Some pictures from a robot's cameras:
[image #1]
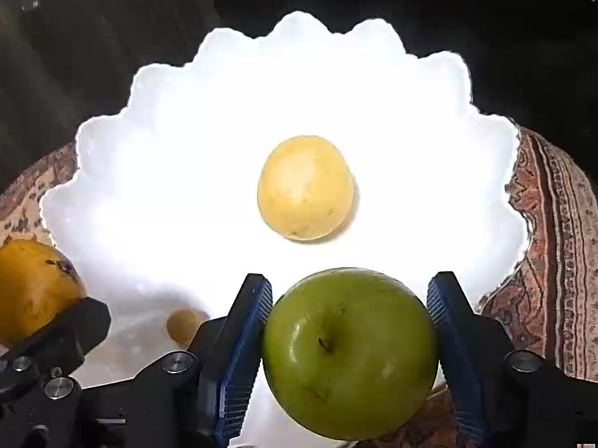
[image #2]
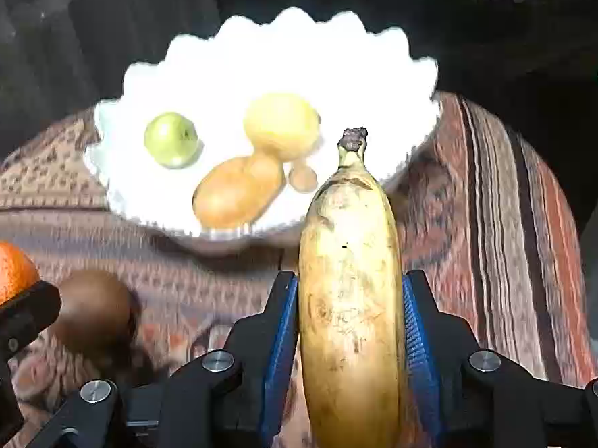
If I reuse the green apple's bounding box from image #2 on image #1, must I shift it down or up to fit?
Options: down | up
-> down
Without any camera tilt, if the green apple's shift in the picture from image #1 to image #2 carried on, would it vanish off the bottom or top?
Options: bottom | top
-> top
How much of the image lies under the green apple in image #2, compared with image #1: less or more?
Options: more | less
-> more
